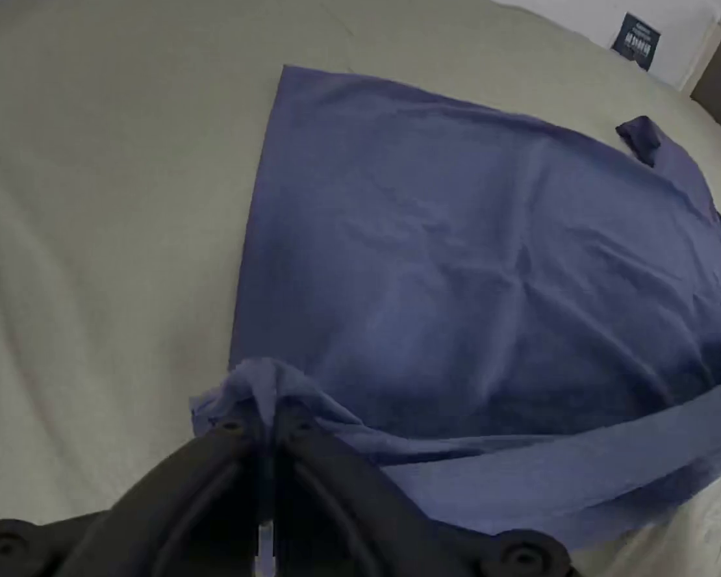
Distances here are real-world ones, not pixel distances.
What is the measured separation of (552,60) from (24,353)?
0.761 meters

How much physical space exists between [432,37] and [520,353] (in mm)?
432

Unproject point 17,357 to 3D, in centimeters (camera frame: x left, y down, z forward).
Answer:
(18.6, 4.6, 14.1)

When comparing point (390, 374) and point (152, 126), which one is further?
point (152, 126)

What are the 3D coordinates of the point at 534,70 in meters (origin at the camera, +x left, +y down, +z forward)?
(-0.277, -0.305, 0.453)

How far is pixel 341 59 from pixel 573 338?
1.107 feet

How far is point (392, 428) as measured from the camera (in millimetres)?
182

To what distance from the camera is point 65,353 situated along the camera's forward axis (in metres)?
0.152

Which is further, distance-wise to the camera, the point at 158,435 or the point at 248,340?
the point at 248,340

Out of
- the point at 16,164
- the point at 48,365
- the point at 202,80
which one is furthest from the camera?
the point at 202,80

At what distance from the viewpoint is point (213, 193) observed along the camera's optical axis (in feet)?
0.725

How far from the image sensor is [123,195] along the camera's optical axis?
0.671 ft

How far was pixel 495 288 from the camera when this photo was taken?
238 mm

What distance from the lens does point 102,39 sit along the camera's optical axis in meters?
0.299

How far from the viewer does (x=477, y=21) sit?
0.524m

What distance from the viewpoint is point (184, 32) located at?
12.87 inches

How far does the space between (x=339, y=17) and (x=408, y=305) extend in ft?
1.386

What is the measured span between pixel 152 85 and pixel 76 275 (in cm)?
20.8

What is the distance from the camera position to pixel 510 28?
55.2cm

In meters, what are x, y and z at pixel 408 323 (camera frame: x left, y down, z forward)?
(-0.028, 0.020, 0.211)

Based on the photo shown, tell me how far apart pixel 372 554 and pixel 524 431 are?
0.172 metres

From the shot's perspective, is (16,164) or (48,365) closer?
(48,365)

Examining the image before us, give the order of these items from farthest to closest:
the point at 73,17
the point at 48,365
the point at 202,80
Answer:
the point at 73,17 → the point at 202,80 → the point at 48,365
